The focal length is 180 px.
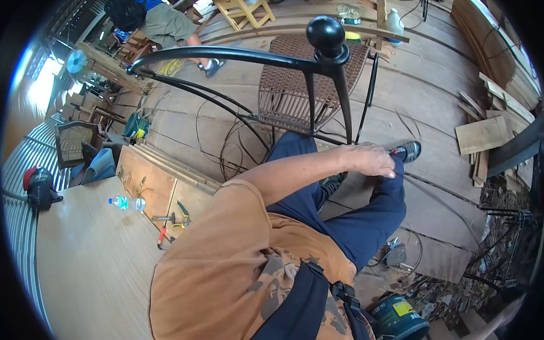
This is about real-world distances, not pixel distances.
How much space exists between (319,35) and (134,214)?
4.144 ft

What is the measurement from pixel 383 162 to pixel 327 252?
0.713 ft

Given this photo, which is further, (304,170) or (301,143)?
(301,143)

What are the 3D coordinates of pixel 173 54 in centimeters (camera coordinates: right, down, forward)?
(-10.5, -12.3, 14.1)

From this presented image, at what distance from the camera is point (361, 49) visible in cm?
45.4

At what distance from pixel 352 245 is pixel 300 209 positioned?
0.179m

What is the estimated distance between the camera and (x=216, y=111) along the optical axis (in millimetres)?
1264

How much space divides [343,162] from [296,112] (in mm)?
272

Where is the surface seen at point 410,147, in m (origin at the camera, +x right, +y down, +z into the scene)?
(0.681, -0.118, 0.688)

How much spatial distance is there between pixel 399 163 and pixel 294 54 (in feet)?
2.103

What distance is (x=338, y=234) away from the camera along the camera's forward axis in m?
0.443

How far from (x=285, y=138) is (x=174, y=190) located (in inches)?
26.62

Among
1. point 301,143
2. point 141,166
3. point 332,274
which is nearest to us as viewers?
point 332,274

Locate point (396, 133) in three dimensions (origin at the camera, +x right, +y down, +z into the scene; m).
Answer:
(0.665, -0.198, 0.778)

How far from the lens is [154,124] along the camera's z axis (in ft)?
5.515

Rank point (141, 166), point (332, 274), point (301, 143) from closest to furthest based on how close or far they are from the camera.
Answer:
point (332, 274), point (301, 143), point (141, 166)

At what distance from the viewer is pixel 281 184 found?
1.034ft

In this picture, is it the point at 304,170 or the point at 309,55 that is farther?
the point at 309,55

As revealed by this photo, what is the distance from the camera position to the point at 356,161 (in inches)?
12.56

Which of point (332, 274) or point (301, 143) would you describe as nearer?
point (332, 274)

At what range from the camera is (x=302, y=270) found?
0.219m

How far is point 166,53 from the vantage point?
14.1 centimetres

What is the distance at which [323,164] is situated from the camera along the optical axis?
317 millimetres
